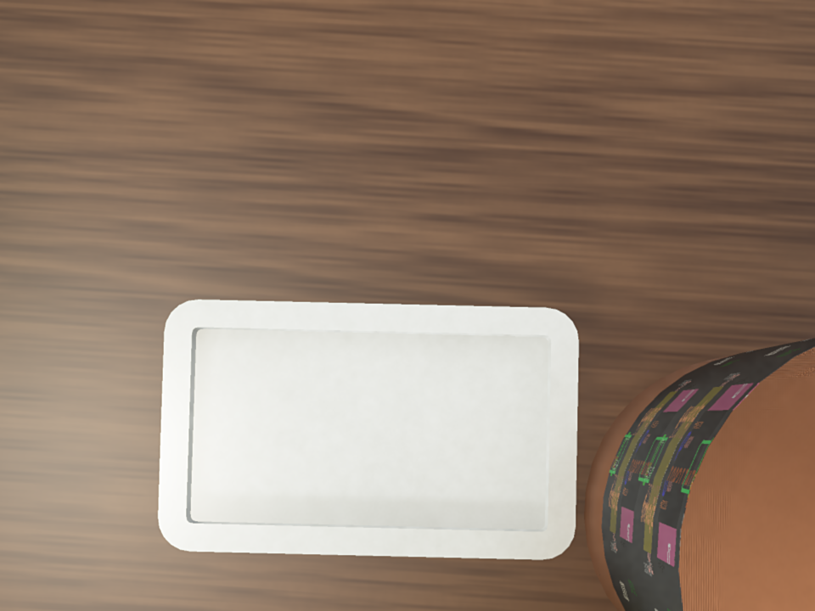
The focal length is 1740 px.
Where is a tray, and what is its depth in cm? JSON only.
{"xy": [368, 429], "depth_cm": 41.9}
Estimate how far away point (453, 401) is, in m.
0.42
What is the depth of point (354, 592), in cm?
41.9
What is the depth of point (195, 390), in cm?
41.9
